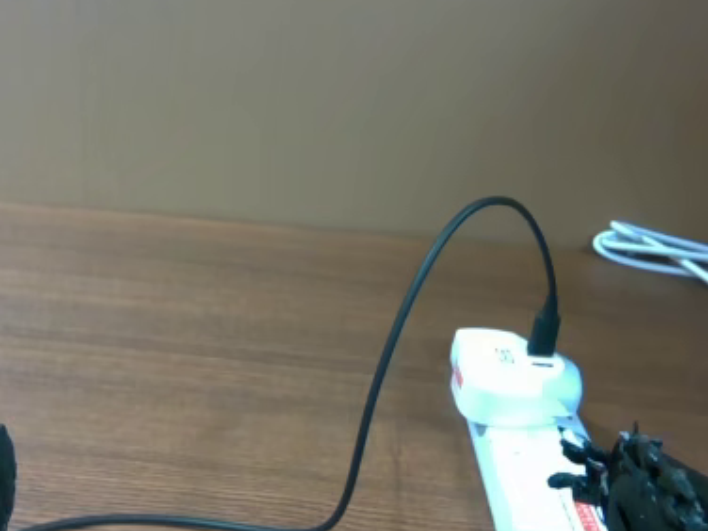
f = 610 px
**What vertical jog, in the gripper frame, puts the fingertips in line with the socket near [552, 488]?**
down by 0.170 m

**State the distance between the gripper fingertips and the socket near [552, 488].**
approx. 0.261 m

